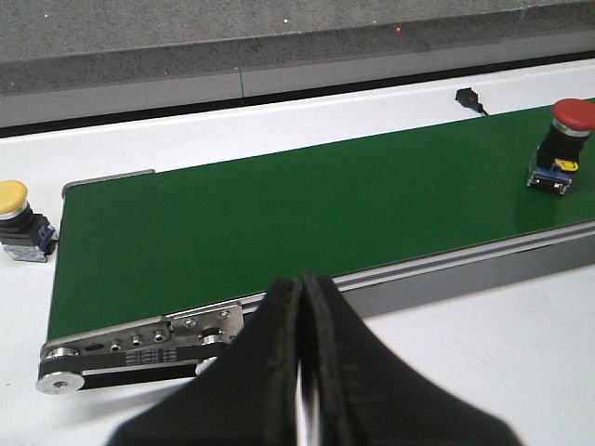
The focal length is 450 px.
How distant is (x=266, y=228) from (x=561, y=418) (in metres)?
0.260

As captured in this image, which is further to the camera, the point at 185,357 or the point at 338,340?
the point at 185,357

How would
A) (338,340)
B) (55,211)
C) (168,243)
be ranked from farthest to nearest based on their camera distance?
(55,211)
(168,243)
(338,340)

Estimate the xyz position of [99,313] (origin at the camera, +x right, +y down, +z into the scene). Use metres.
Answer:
(-0.138, 0.077, 0.317)

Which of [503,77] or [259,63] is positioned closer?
[259,63]

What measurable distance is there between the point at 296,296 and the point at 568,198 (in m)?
0.366

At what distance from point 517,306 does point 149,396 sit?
0.312 m

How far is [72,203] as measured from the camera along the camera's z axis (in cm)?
39.0

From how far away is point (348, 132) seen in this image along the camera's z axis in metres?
0.569

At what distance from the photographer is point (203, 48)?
1.762ft

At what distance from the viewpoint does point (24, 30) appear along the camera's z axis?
1.796ft

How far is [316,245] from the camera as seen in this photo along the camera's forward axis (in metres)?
0.357

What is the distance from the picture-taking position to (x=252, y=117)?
59.1 cm

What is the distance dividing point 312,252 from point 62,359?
18.2 centimetres

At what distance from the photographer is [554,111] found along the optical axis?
14.37 inches

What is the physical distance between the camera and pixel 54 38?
1.750 feet

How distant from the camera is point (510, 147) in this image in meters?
0.436

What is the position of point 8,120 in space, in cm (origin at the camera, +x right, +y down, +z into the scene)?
(-35.1, -10.0, 55.7)

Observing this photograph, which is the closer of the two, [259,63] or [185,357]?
[185,357]

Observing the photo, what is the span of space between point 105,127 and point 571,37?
655 mm

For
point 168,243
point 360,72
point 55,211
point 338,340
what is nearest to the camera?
point 338,340

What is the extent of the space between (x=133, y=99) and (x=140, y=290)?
0.323m

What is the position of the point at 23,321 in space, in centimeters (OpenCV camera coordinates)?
(-23.3, 10.2, 39.1)
